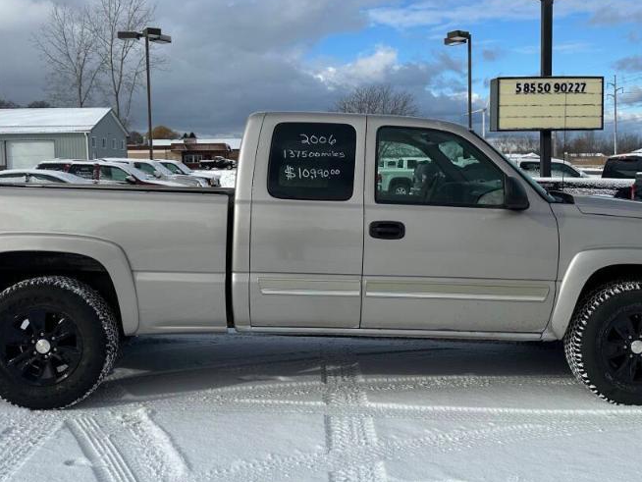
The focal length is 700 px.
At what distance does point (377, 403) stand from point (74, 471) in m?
1.83

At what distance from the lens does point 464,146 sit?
4.33 m

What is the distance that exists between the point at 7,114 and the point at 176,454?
47372 millimetres

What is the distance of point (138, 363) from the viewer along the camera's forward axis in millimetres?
5435

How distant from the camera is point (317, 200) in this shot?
4204 millimetres

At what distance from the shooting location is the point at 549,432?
13.2ft

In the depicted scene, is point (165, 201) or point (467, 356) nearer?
point (165, 201)

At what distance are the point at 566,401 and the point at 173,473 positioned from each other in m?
2.52

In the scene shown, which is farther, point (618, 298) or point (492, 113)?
point (492, 113)

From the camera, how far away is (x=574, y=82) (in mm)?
14901

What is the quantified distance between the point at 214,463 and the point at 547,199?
252cm

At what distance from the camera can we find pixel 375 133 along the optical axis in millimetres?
4310

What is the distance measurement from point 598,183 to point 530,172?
10.3 meters

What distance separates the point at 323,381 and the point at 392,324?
0.87 metres

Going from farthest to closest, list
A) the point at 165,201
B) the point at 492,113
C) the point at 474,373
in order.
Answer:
1. the point at 492,113
2. the point at 474,373
3. the point at 165,201

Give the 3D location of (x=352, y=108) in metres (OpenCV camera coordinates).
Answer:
(1.73, -7.16, 37.34)

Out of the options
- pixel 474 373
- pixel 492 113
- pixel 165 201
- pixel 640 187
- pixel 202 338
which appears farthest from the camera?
pixel 492 113

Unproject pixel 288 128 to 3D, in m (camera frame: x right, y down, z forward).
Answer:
(-0.20, -0.70, 4.32)

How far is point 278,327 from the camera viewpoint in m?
4.36

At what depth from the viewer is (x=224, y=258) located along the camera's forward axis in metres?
4.21

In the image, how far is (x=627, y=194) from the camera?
9.55 m

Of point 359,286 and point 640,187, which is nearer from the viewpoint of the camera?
point 359,286

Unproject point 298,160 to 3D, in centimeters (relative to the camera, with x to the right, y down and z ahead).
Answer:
(-13, -49, 426)
